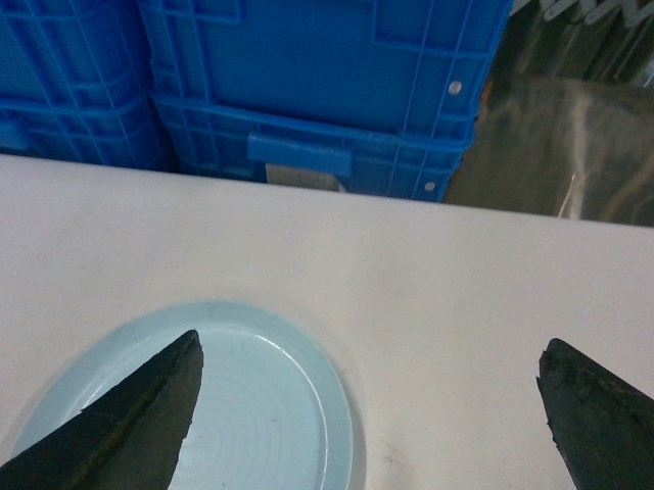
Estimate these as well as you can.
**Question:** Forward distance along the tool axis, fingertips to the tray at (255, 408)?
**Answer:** I'd say 3.7 inches.

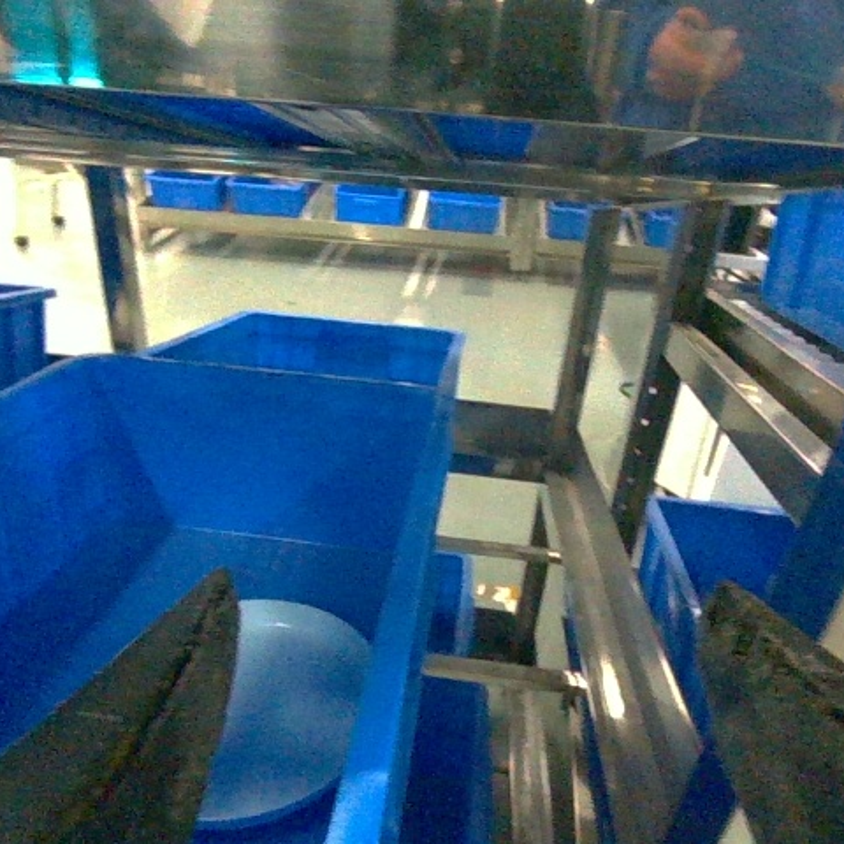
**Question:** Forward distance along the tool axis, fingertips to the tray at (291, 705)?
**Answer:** I'd say 9.3 inches.

